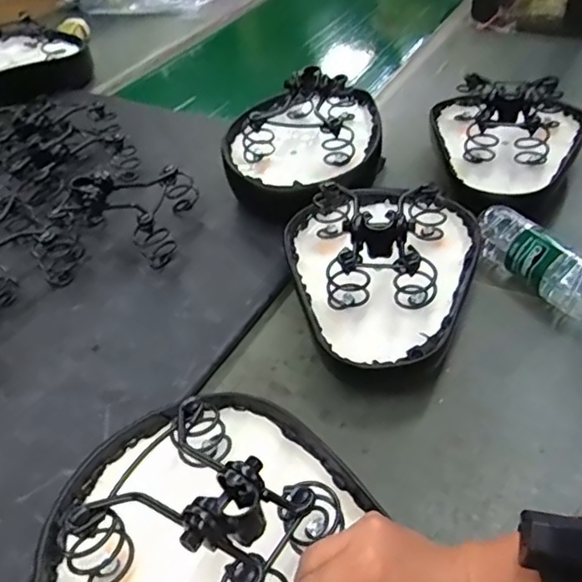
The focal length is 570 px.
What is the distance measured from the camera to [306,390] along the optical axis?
59.1cm

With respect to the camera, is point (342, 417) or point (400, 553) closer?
point (400, 553)

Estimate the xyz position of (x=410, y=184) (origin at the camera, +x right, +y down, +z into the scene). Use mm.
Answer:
(181, -159, 848)

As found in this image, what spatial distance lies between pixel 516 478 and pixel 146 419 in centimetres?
33.8

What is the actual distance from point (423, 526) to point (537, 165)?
49.7cm

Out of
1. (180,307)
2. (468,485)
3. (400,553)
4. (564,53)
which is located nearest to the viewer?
(400,553)

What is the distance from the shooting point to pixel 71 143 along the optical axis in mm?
942

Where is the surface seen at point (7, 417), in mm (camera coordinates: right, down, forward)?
(-288, 129, 603)

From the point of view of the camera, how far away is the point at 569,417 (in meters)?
0.528

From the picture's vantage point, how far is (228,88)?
1780mm

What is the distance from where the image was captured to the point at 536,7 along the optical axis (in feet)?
4.029

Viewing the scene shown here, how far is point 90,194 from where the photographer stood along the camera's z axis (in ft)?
2.422

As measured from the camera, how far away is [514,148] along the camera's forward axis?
73.2 cm

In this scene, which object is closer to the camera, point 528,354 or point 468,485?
point 468,485

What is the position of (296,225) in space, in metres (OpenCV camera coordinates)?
(0.008, -0.078, 0.693)

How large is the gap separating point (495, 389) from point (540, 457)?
7.8cm

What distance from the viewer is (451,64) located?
1151mm

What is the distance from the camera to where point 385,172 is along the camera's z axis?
0.884 m

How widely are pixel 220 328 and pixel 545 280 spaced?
369mm

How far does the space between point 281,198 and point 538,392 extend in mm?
394

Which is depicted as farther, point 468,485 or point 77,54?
point 77,54

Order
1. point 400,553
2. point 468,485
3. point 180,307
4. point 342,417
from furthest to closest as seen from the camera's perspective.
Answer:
1. point 180,307
2. point 342,417
3. point 468,485
4. point 400,553

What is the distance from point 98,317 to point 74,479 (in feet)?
0.825
